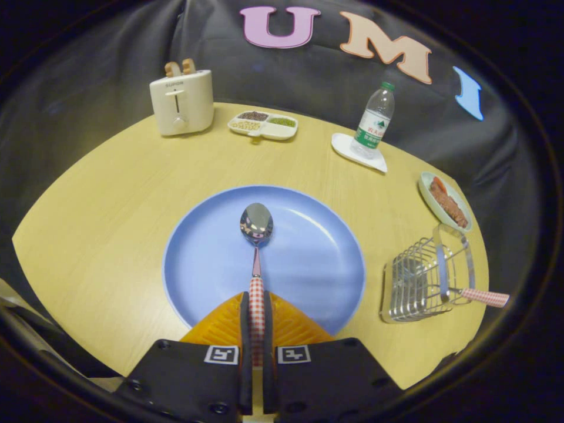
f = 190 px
Operator: Locate the cream toaster with one point.
Robot: (181, 101)
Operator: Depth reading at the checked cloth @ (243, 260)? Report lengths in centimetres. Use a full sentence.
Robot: I don't see the checked cloth anywhere in the frame.
Operator: is there a round wooden table here
Robot: Yes
Operator: Range to the blue plate @ (314, 259)? Report lengths in centimetres. Use a full sentence.
Robot: Along the camera's viewing axis, the blue plate @ (314, 259) is 21.7 cm out.
